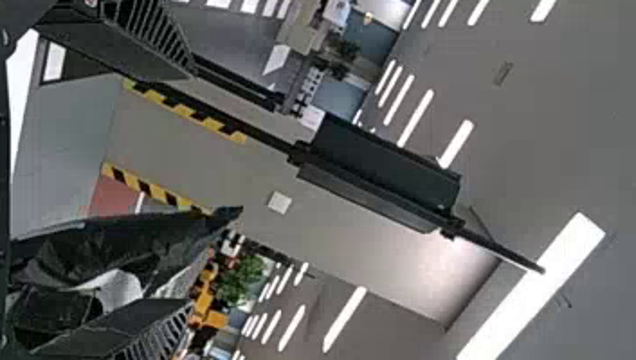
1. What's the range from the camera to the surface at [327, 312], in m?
6.06m
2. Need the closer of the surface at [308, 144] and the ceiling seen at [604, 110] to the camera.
The surface at [308, 144]
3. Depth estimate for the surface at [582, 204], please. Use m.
2.12m
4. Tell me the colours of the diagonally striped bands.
The striped bands are yellow and black.
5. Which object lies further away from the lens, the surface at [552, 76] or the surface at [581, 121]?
The surface at [552, 76]
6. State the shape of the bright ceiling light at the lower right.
It is a long, straight rectangle.
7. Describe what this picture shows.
A tilted view of a large indoor space shows black gripper parts at the left, a dark box-like fixture with rods across the middle, striped bands, green foliage and rows of bright ceiling lights.
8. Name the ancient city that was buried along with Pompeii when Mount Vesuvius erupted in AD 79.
Herculaneum was also buried by that eruption.
